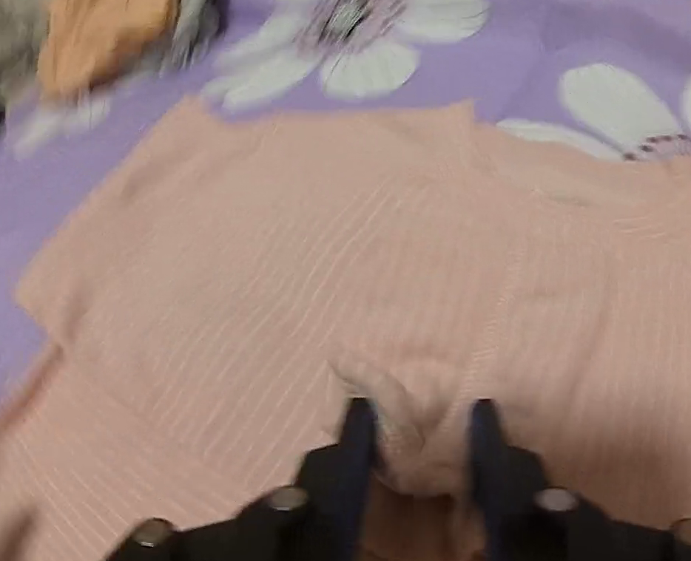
Query: I want to know how far pixel <477, 249> is from the camera. Measure in centimetres.
Result: Estimated at 15.9 centimeters.
Query: Depth to pixel <138, 456>, please. Measure in centimetres.
Result: Roughly 13.7 centimeters from the viewpoint.
Query: Guess how far pixel <487, 103> is from the lens. Measure in centimetres.
Result: Pixel <487, 103> sits about 21.9 centimeters away.
